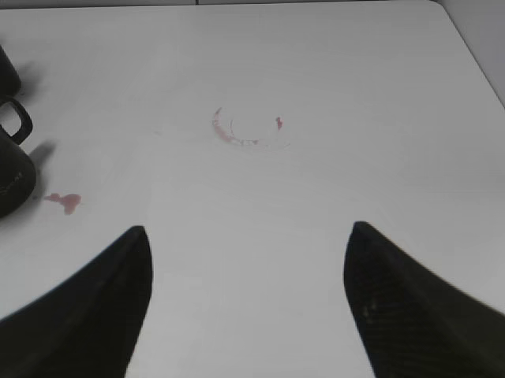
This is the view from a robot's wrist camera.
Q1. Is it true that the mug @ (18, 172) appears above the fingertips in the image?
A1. Yes

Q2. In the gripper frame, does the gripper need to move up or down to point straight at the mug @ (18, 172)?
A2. Down

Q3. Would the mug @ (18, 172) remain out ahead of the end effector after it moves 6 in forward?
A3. Yes

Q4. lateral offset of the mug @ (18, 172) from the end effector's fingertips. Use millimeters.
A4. Left by 217 mm

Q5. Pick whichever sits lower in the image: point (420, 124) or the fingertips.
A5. The fingertips

